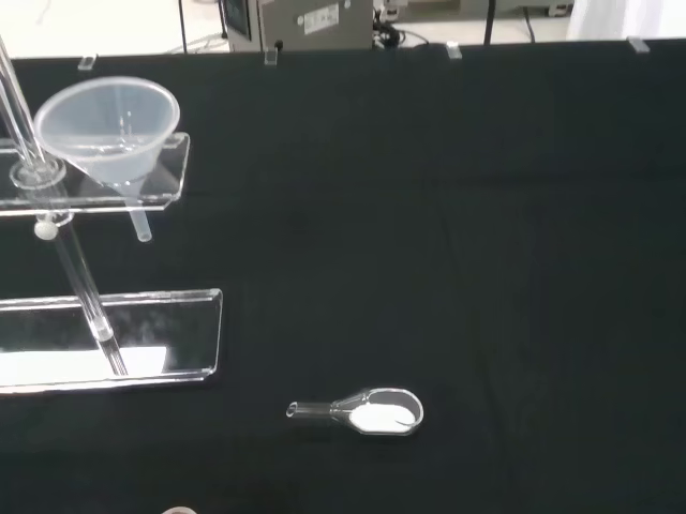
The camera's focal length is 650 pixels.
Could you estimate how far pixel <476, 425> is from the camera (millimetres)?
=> Roughly 520 mm from the viewpoint.
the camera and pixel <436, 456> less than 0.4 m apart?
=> No.
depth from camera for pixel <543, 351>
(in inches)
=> Roughly 22.6 in.
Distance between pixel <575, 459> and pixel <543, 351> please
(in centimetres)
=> I'd say 10.3 cm.
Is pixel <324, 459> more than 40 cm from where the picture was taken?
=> Yes.
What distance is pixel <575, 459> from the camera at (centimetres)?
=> It's about 50.0 cm away.
